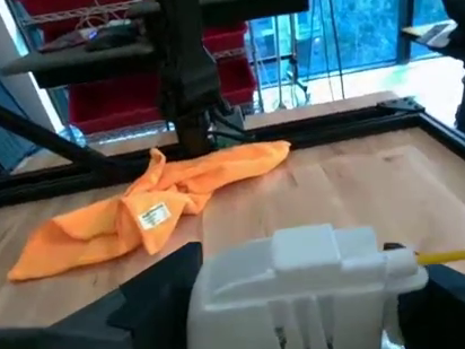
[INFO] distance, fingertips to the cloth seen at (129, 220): 13.8 in
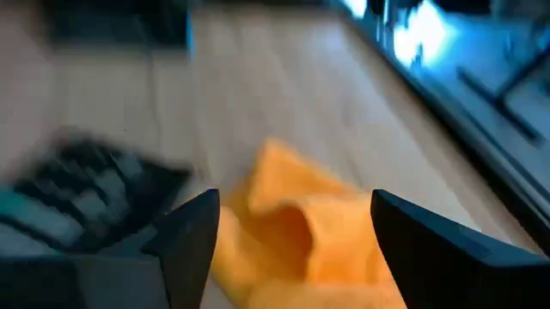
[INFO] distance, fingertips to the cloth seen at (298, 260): 4.3 in
